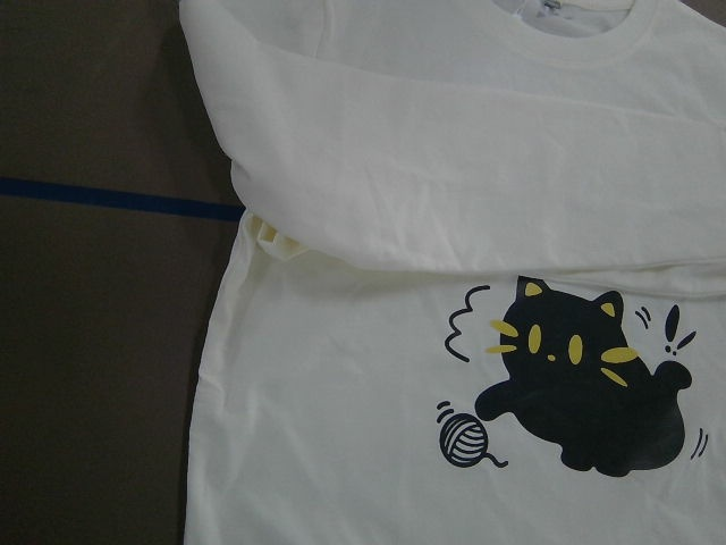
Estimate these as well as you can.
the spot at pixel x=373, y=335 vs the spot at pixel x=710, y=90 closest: spot at pixel x=373, y=335
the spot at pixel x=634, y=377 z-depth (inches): 14.2
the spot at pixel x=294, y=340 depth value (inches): 12.1
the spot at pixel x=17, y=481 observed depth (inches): 10.2
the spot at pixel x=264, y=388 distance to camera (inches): 11.8
